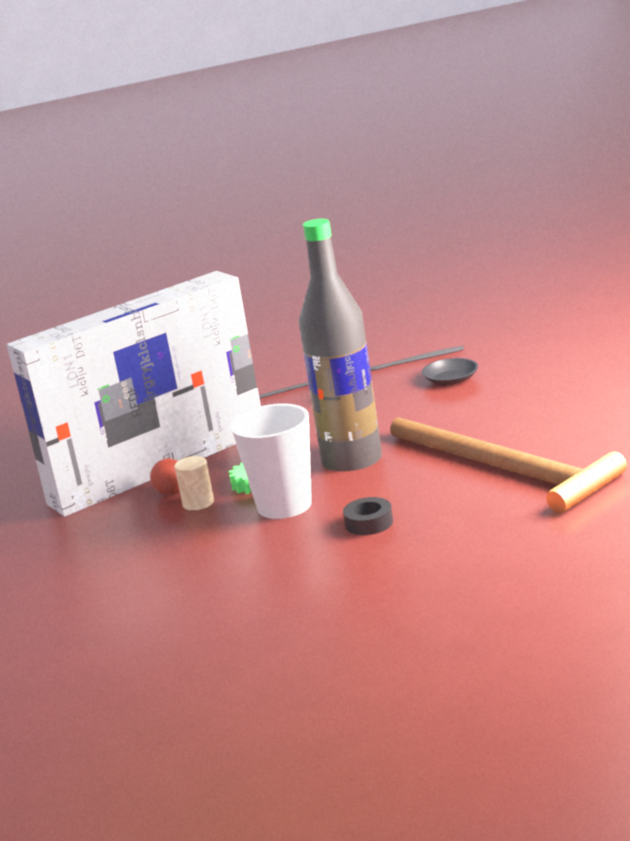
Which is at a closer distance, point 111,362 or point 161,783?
point 161,783

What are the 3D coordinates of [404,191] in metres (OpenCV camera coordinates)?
(0.183, -0.466, 2.841)

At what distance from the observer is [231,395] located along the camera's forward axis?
178.6 centimetres

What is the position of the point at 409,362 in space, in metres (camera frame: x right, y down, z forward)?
(0.135, -0.082, 1.980)

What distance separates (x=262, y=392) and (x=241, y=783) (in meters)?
0.86

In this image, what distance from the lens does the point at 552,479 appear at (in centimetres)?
156.2

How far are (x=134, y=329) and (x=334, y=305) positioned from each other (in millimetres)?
250

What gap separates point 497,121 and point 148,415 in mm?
1840

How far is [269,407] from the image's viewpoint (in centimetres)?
162.2

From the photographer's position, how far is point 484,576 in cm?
141.5

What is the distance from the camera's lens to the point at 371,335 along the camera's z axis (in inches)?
82.84

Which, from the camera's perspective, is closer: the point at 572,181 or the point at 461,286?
the point at 461,286

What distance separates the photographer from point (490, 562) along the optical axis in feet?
4.72

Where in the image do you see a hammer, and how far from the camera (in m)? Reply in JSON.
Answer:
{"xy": [519, 462], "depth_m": 1.595}

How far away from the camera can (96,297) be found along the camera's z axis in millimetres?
2488

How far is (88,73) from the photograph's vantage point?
14.976 feet

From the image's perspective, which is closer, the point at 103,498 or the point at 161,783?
the point at 161,783

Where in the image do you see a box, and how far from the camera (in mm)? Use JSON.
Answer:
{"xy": [134, 388], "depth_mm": 1700}

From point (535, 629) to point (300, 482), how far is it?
37.5 cm
